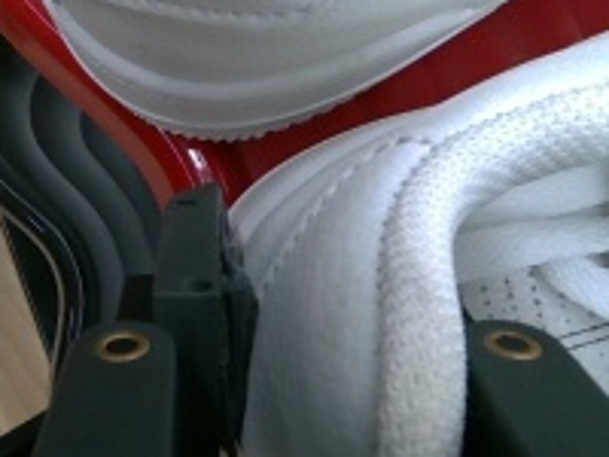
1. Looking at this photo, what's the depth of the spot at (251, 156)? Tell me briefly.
Maybe 15.5 cm.
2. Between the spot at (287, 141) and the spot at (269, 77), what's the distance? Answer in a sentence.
They're about 3.5 cm apart.
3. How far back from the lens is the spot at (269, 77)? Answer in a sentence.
Its depth is about 11.7 cm.
